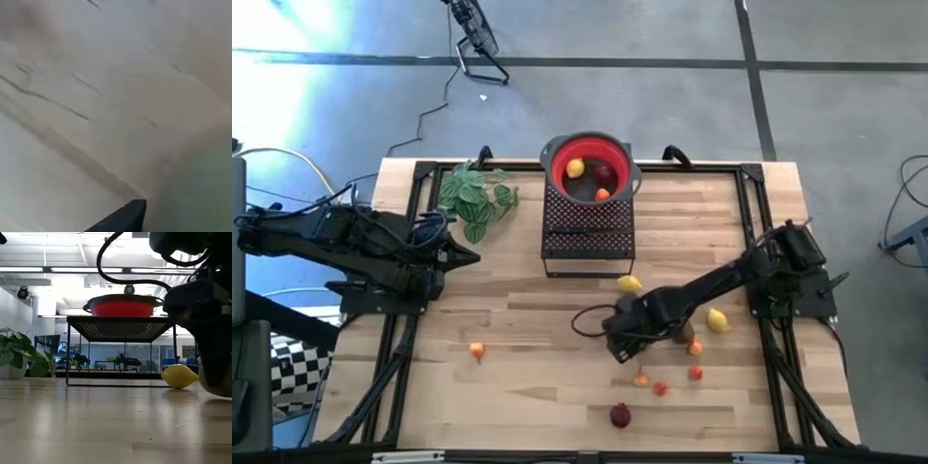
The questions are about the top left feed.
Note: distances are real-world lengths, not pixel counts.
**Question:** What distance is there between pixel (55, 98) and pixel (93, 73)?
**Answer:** About 1.6 cm, straight-line.

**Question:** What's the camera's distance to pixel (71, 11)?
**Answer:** Estimated at 11.8 cm.

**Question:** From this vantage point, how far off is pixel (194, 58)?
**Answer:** About 10.9 cm from the camera.

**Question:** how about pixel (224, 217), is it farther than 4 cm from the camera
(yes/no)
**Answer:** Yes

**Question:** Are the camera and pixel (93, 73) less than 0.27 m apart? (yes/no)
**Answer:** Yes

